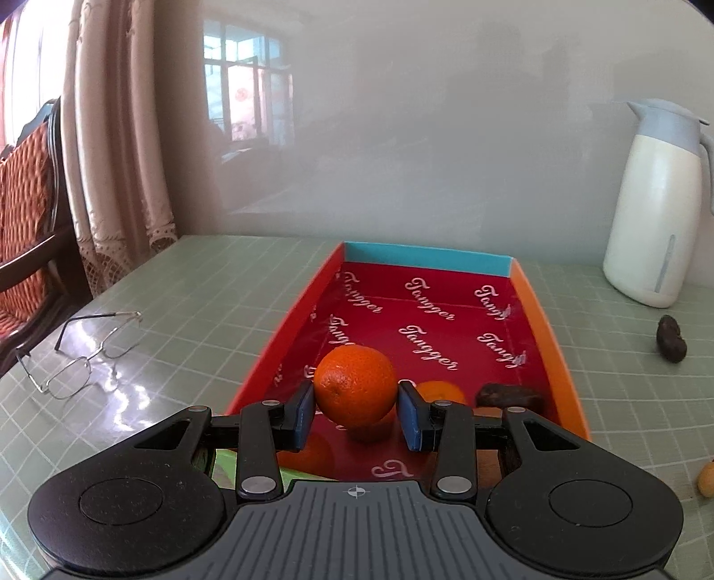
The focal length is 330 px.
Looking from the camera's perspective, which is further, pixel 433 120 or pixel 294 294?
pixel 433 120

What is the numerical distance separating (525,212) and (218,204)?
1.700 feet

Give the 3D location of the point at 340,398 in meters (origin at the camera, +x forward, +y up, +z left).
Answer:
(0.126, -0.034, 0.007)

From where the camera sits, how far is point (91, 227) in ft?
1.468

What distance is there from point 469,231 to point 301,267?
0.252 meters

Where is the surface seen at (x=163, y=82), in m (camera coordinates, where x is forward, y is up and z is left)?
(0.449, 0.435, 0.372)

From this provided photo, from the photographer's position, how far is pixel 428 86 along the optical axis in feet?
1.252

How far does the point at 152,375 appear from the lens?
237 mm

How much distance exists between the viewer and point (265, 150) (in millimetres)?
486

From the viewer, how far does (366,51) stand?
14.66 inches

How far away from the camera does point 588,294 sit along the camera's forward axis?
344 mm

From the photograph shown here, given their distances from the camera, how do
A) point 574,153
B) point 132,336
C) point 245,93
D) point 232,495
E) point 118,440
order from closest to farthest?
point 232,495, point 118,440, point 132,336, point 574,153, point 245,93

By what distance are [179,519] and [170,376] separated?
0.228m

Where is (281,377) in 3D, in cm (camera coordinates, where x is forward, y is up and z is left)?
(19.7, -4.1, 4.6)

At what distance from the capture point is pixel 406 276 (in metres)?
0.322

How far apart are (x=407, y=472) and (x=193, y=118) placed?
24.63 inches

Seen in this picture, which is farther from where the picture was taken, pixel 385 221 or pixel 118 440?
pixel 385 221

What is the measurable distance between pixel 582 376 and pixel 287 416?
0.812 ft

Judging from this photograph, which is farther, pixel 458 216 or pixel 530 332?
pixel 458 216

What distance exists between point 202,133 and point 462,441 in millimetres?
620

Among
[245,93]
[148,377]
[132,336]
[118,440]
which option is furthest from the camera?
[245,93]

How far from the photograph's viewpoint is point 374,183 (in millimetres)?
474

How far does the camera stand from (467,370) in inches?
9.63
